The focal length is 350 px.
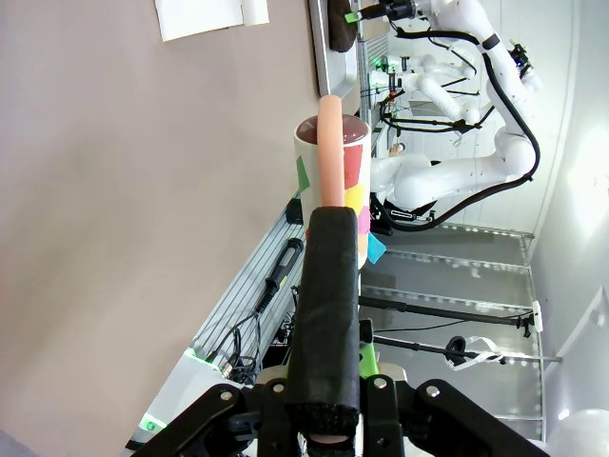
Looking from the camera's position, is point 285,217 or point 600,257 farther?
point 600,257

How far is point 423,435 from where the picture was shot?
9.4cm

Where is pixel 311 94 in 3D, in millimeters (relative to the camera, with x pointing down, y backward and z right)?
(-294, -691, 14)

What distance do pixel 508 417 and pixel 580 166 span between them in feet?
8.247

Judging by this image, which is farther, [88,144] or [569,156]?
[569,156]

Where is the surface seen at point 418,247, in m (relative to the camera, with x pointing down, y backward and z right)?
(0.166, -4.090, 1.393)

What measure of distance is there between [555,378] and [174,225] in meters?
3.467

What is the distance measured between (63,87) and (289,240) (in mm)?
861

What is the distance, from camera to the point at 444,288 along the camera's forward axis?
11.728 ft

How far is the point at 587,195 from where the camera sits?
245.0cm

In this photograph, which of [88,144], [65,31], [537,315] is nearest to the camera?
[65,31]

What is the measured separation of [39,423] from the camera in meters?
0.198

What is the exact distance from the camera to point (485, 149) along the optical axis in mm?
3570

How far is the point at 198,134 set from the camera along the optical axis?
0.378m

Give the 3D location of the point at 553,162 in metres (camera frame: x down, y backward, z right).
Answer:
(-0.846, -3.291, 2.951)

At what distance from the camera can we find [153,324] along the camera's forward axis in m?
0.344

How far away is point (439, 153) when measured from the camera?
3826 mm

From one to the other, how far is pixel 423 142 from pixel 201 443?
415.8 cm

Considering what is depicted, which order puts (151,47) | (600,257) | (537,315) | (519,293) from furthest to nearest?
(519,293)
(600,257)
(537,315)
(151,47)

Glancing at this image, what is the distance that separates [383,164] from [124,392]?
0.954 metres

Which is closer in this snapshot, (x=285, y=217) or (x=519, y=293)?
(x=285, y=217)

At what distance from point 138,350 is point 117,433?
101 millimetres

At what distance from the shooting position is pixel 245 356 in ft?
2.684
